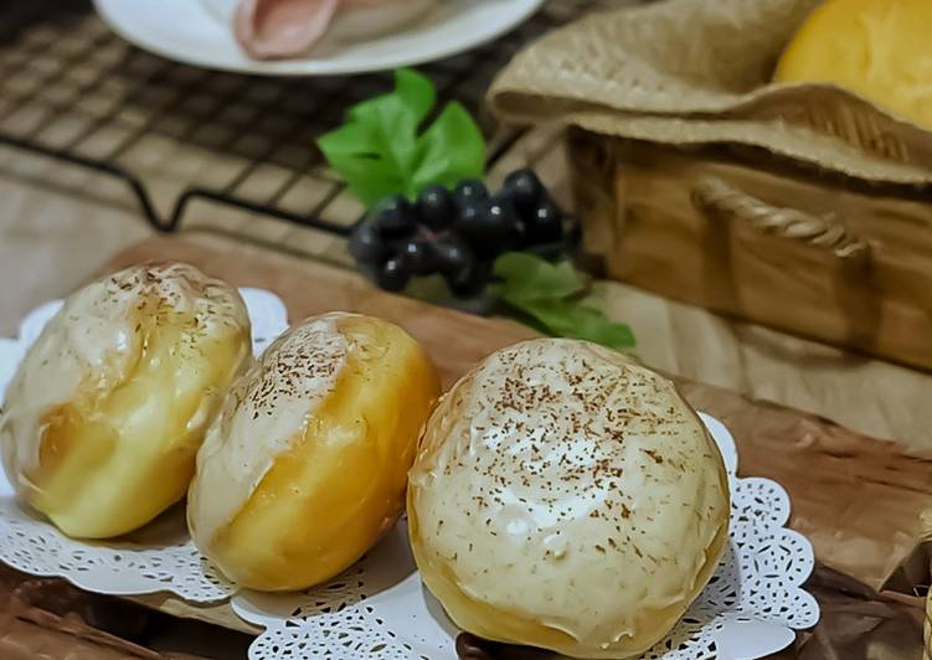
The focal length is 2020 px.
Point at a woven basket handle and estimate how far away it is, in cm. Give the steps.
Position in the image: (778, 220)
Endpoints: (693, 190), (869, 252)
Apparent size = √((869 - 693)² + (252 - 190)²) = 187 px
Real size ≈ 6.8 cm
Depth = focal length × real size / apparent size = 2020 × 6.8 / 187 = 73.5 cm
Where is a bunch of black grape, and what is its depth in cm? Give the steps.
Position in the image: (454, 231)
Endpoints: (353, 256), (556, 209)
Apparent size = √((556 - 353)² + (256 - 209)²) = 208 px
Real size ≈ 8.1 cm
Depth = focal length × real size / apparent size = 2020 × 8.1 / 208 = 78.7 cm
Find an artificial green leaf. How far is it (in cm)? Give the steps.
Position in the image: (402, 144)
Endpoints: (323, 153), (480, 133)
Apparent size = √((480 - 323)² + (153 - 133)²) = 158 px
Real size ≈ 6.5 cm
Depth = focal length × real size / apparent size = 2020 × 6.5 / 158 = 83.1 cm
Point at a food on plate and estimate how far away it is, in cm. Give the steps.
Position in the image: (566, 500)
Endpoints: (437, 406), (693, 597)
Apparent size = √((693 - 437)² + (597 - 406)²) = 319 px
Real size ≈ 9.2 cm
Depth = focal length × real size / apparent size = 2020 × 9.2 / 319 = 58.3 cm
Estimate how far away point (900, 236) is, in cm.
72.0
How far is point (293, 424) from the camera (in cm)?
59.9
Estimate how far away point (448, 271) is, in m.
0.772
